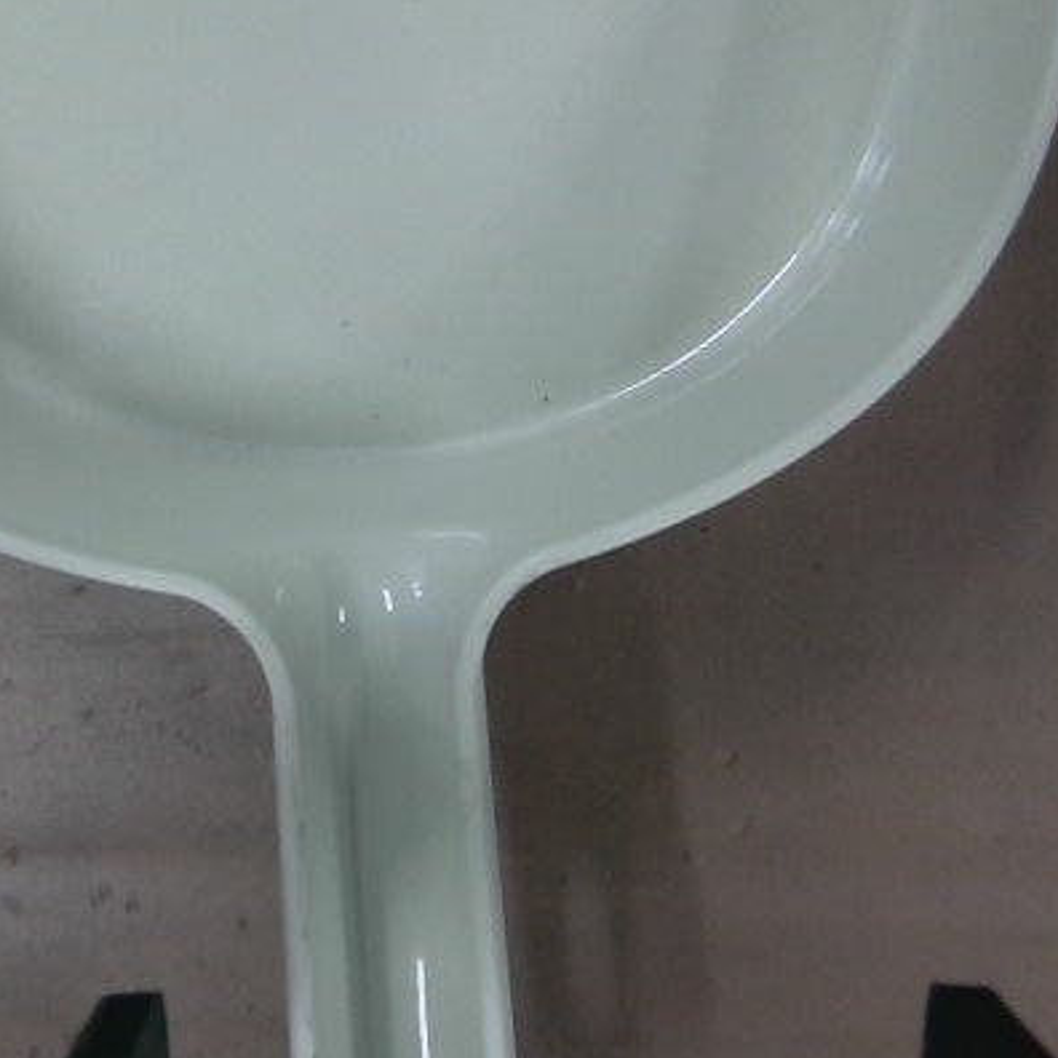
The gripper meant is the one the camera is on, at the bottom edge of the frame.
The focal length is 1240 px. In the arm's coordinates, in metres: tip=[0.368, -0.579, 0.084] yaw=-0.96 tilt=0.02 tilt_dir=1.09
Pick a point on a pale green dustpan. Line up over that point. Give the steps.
Pale green dustpan: pixel (311, 284)
Where the gripper would land: (514, 823)
Gap right in the picture ≈ -0.035 m
Gap up in the picture ≈ 0.105 m
Picture right, in the arm's axes = (cos(yaw), sin(yaw)) = (cos(-0.96), sin(-0.96)) = (0.574, -0.819)
Picture up, in the arm's axes = (-sin(yaw), cos(yaw)) = (0.819, 0.574)
Move = gap right * picture right + gap up * picture up = -0.035 * (0.574, -0.819) + 0.105 * (0.819, 0.574) = (0.066, 0.089) m
Target = tip + move = (0.368, -0.579) + (0.066, 0.089) = (0.434, -0.490) m
Length of the move = sqrt(0.066^2 + 0.089^2) = 0.111 m
Lined up before moving (within 0.02 m)? 0.111 >= 0.02, so no
